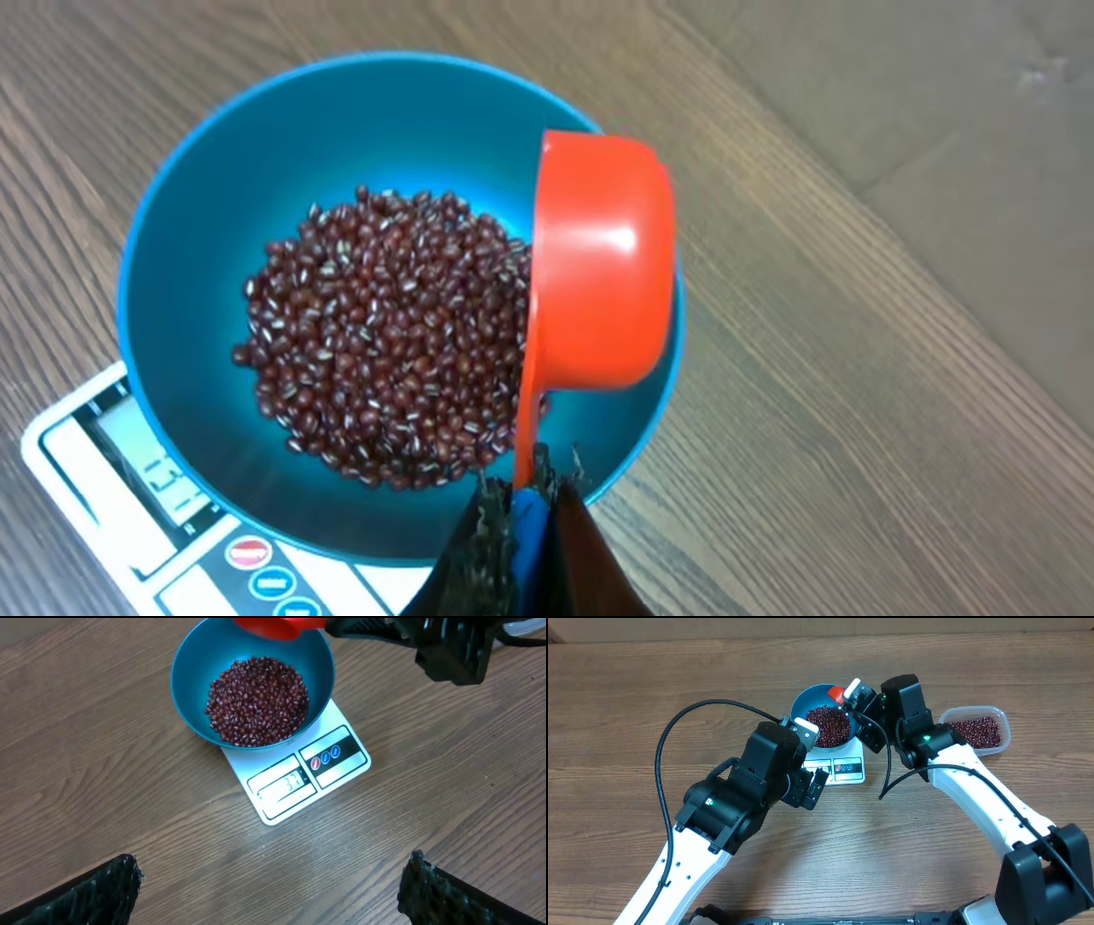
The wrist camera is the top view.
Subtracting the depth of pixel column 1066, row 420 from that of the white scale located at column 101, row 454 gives -150 mm.
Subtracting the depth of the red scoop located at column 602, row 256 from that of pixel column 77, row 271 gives 127 mm.
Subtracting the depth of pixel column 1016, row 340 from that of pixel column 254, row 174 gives -164 mm.
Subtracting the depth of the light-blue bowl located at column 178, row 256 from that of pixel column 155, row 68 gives 111 mm.
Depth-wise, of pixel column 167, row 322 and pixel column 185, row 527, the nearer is pixel column 167, row 322.
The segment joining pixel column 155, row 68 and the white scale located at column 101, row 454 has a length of 197 mm.
